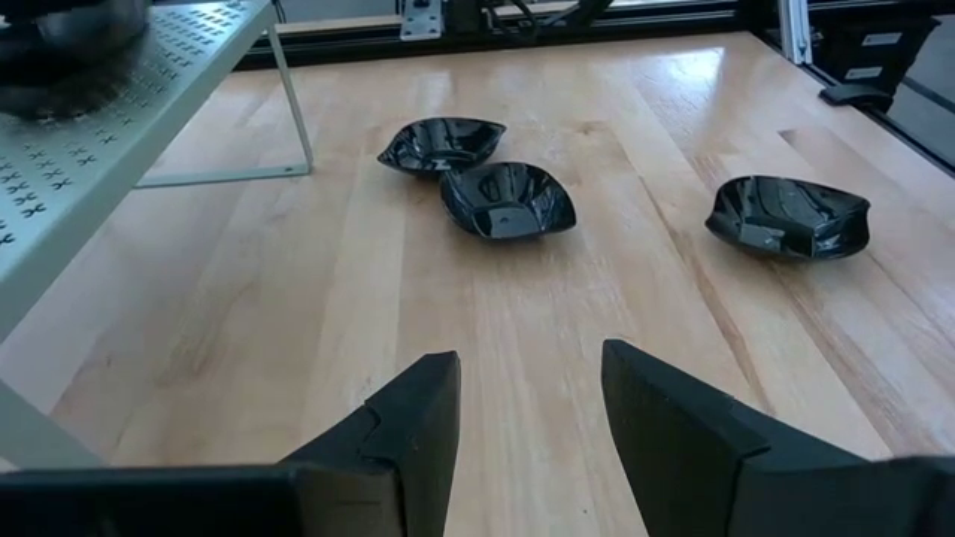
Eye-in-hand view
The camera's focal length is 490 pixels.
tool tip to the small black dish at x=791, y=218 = 10.7 inches
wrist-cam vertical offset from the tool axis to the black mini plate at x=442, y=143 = 0.8 inches up
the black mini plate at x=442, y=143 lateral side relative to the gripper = Left
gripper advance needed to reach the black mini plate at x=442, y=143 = 12.4 inches
